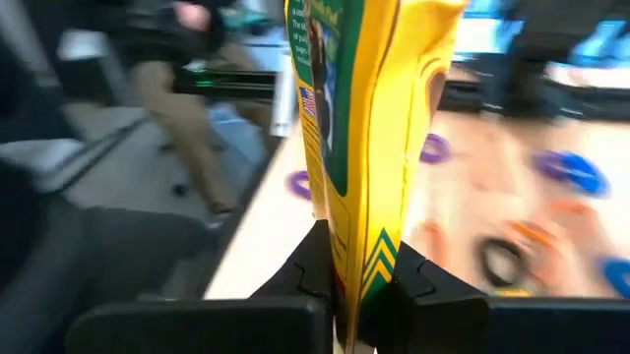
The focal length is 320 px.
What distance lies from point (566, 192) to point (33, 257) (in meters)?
0.776

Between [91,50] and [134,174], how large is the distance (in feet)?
2.662

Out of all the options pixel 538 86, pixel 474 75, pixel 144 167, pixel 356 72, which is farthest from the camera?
pixel 144 167

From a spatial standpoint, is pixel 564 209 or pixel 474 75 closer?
pixel 564 209

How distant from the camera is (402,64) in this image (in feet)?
0.163

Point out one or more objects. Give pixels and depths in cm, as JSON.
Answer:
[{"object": "yellow-and-green crayon box", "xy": [369, 128], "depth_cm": 5.3}]

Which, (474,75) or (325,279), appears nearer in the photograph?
(325,279)

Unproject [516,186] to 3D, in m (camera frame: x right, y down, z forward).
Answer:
(0.246, 0.013, 0.396)

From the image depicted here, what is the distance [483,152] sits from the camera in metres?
0.446

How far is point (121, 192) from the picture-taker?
61.87 inches

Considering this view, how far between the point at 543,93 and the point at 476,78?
113mm

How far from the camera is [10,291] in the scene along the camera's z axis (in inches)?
18.01

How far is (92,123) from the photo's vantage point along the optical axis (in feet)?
6.747

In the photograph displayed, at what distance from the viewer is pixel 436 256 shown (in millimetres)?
334

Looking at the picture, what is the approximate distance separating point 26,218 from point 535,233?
2.432 feet

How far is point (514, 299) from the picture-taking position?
36mm

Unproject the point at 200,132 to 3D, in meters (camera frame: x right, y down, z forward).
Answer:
(-0.401, -0.144, 1.048)

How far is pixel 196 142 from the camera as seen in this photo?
1.047 m
